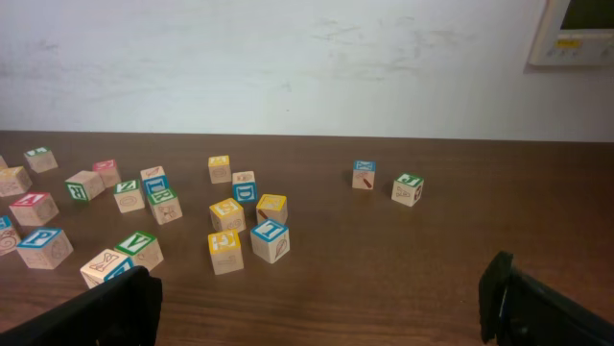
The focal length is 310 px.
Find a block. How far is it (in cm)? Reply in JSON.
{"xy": [45, 248], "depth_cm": 31.8}
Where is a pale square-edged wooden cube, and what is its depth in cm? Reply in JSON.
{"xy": [224, 244], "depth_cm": 31.4}
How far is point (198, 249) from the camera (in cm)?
35.3
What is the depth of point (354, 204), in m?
0.426
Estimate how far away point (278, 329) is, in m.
0.267
